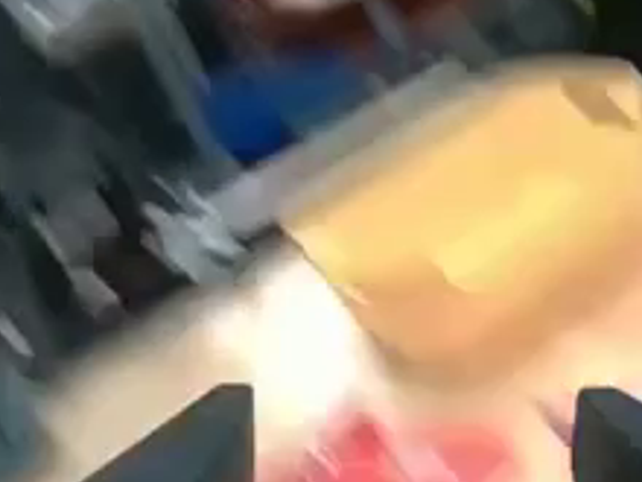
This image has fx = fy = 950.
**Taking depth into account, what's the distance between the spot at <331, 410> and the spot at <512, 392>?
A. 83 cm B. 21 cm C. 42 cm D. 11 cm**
D.

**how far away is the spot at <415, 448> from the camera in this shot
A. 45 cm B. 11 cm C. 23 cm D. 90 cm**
A.

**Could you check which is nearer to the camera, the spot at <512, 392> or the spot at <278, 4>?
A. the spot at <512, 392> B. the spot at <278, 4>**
A.

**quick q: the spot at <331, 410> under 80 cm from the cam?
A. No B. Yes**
B.

